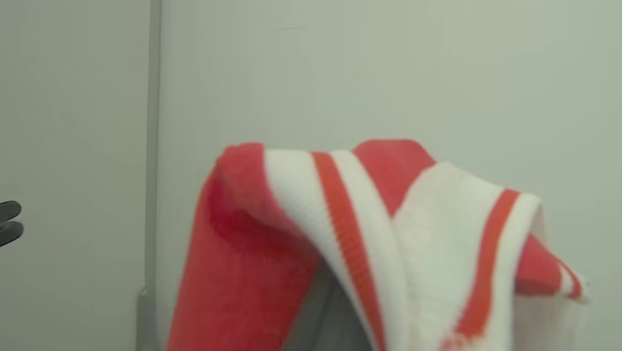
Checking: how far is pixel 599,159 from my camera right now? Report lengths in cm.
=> 62.8 centimetres
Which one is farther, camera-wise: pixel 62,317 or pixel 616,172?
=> pixel 62,317
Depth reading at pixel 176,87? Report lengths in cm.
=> 108.4 centimetres
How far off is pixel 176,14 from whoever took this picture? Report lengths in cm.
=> 106.6 centimetres
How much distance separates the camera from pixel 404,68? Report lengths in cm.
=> 78.7 centimetres
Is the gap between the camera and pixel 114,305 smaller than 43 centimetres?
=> no
